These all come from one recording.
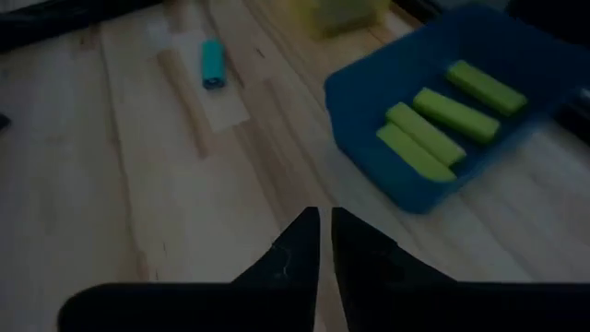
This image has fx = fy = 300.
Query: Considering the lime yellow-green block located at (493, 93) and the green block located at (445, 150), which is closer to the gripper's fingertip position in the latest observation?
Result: The green block
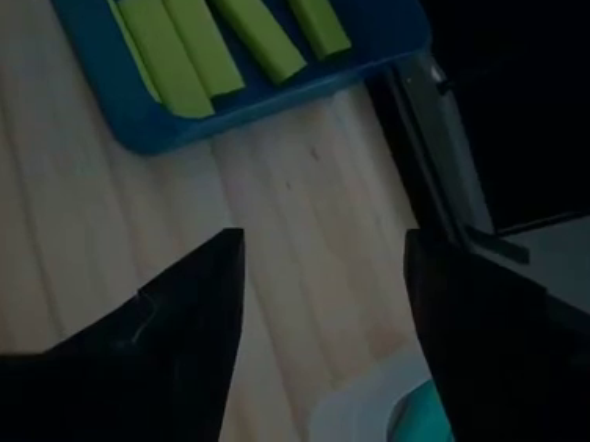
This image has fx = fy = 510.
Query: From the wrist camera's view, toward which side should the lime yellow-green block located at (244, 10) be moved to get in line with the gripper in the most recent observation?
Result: Right
